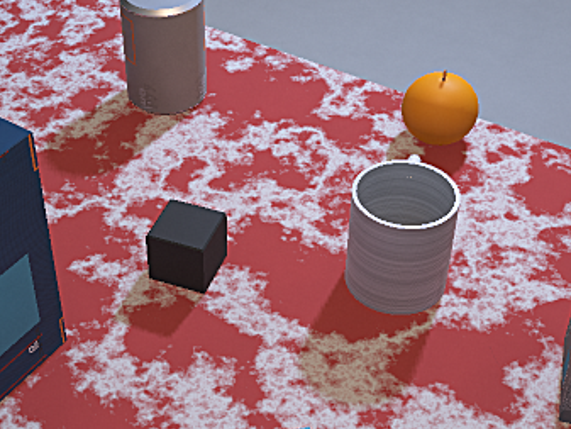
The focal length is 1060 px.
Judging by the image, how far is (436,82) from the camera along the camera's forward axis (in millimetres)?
906

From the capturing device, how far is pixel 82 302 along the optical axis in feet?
2.577

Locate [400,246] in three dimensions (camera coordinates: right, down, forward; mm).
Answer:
(78, 22, 742)

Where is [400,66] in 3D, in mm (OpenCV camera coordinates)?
(257, -333, 2450)

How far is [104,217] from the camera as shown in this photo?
857mm

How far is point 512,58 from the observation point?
97.67 inches

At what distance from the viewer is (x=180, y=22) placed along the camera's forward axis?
901 mm

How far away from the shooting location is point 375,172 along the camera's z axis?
782 millimetres

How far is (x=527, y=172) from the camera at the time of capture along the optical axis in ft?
2.992

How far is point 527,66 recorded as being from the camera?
2456mm
